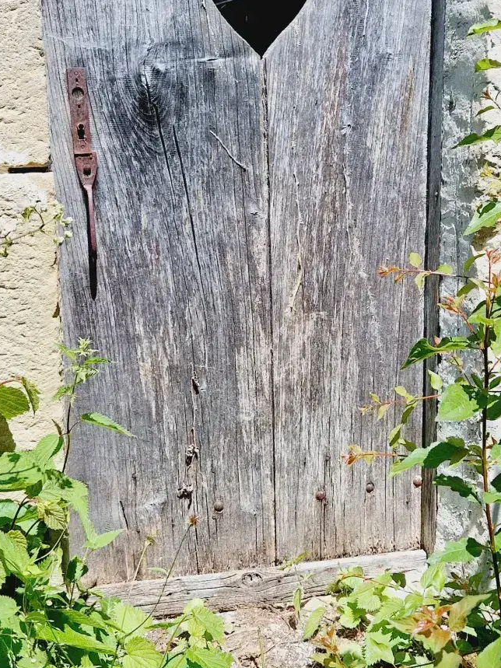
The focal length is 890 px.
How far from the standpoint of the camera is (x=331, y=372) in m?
2.36

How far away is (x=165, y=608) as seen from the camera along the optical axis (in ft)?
7.79

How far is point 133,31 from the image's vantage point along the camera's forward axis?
2.05 meters

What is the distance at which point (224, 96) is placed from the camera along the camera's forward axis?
2.13 metres

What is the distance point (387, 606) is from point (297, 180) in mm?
1023

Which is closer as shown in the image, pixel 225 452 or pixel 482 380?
pixel 482 380

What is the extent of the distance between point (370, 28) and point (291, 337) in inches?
31.8

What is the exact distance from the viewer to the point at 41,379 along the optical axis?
195 centimetres

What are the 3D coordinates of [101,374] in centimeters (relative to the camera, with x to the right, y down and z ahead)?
(-36, 9, 221)

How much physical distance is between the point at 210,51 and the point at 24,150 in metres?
0.53

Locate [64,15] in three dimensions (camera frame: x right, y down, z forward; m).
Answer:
(-0.42, -0.73, 2.00)

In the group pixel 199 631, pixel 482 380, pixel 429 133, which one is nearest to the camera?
pixel 482 380

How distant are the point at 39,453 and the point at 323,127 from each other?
41.8 inches

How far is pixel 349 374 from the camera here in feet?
7.77

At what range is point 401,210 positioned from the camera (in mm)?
2279

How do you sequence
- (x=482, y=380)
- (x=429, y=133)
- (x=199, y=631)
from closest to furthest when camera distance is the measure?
(x=482, y=380)
(x=199, y=631)
(x=429, y=133)

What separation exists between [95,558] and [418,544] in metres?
0.89

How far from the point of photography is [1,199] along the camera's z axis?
1834 millimetres

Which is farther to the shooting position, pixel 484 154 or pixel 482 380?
pixel 484 154

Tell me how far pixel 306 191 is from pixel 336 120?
0.19 metres

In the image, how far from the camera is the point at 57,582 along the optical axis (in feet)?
6.72

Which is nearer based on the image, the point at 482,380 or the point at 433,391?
the point at 482,380

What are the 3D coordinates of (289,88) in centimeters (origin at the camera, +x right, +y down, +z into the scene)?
(10, -61, 215)
